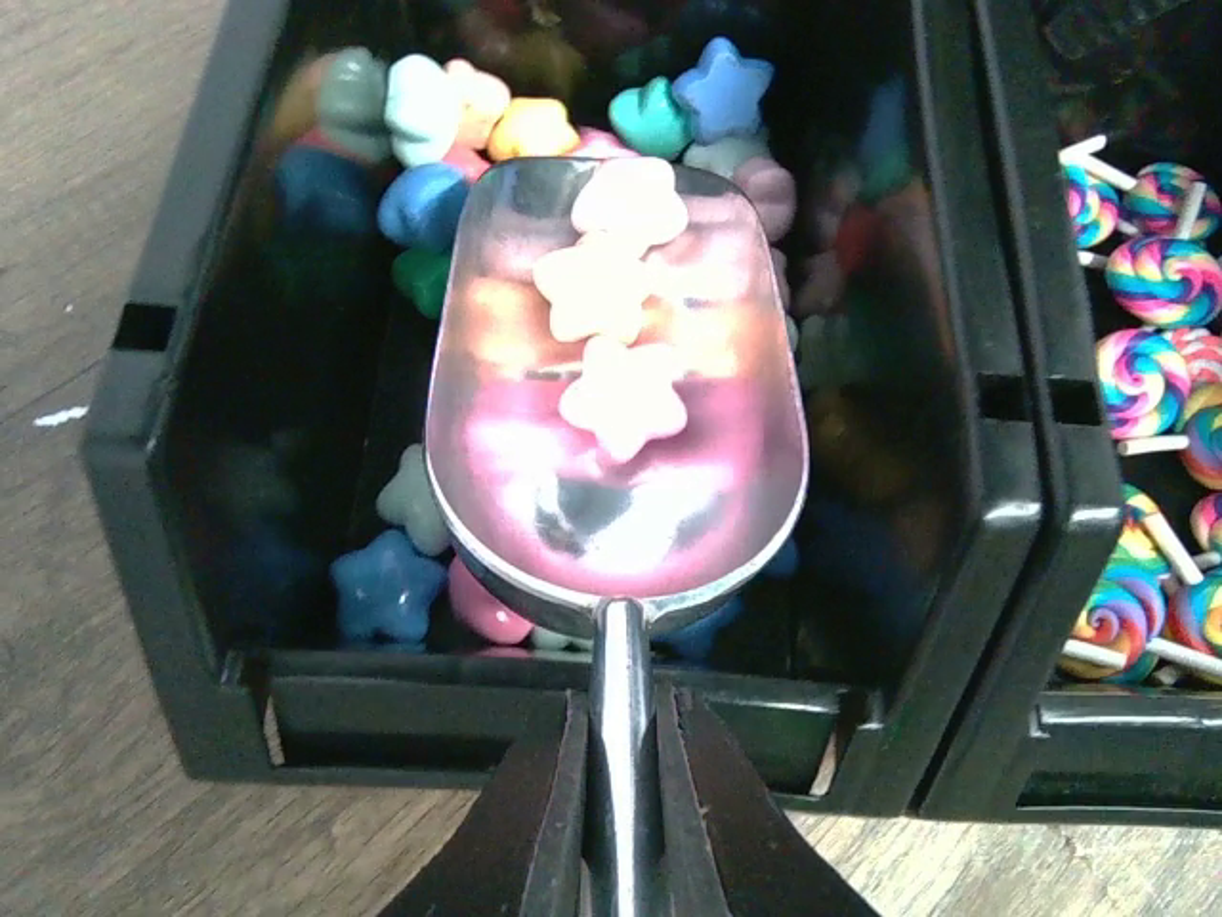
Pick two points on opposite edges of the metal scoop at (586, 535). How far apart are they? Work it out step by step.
Real span ≈ 4.4 cm
Opposite edges: (449, 525), (778, 549)
Apparent span = sqrt((778 - 449)^2 + (549 - 525)^2) = 330 px
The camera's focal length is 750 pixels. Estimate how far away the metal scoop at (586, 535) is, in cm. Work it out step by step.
Distance from the camera = focal length * real span / apparent span = 750 * 4.4 / 330 = 10.0 cm
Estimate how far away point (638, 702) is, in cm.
8.3
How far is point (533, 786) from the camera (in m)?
0.068
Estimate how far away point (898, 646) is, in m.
0.114
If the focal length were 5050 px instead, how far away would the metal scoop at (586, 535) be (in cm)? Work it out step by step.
Distance from the camera = focal length * real span / apparent span = 5050 * 4.4 / 330 = 67.3 cm
